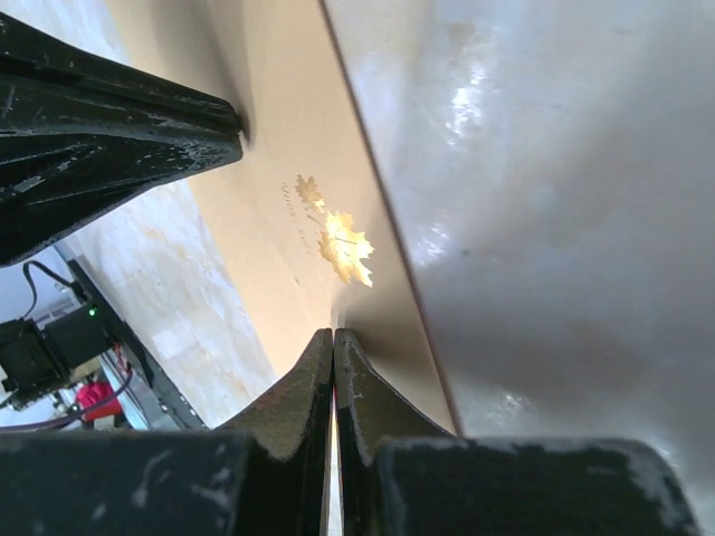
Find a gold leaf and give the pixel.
(x=343, y=247)
